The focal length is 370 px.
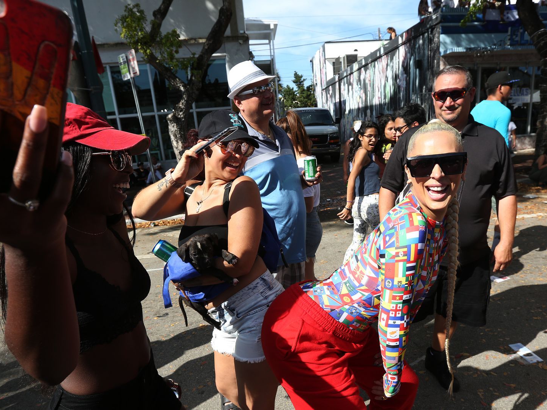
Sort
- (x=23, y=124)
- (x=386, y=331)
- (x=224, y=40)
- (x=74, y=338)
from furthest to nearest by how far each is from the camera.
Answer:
(x=224, y=40) > (x=386, y=331) > (x=74, y=338) > (x=23, y=124)

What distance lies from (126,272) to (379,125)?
429 centimetres

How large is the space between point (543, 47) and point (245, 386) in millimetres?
10894

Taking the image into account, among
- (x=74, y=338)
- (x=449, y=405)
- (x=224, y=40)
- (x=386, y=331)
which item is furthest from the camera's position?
(x=224, y=40)

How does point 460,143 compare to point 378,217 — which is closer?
point 460,143

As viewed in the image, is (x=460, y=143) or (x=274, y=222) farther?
(x=274, y=222)

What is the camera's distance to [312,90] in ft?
149

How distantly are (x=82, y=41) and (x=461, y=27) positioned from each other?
12251 millimetres

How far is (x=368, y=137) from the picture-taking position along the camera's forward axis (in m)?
4.76

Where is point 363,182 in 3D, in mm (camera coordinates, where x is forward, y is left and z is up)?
(4591, -1139, 285)

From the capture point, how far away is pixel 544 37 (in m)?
8.79

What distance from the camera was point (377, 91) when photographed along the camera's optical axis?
717 inches

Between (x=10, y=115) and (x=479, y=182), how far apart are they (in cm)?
283

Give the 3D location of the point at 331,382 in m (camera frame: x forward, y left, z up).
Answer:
(1.65, -0.26, -0.80)

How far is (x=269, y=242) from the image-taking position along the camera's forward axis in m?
2.06

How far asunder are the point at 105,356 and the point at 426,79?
14206mm

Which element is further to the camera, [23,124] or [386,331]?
[386,331]

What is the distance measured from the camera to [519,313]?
3.54 meters

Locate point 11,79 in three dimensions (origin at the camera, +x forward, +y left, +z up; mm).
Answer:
(572, 399, 192)

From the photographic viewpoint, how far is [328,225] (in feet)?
22.5

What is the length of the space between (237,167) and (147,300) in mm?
3197

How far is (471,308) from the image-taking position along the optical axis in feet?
8.79

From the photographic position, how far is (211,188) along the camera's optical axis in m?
2.01
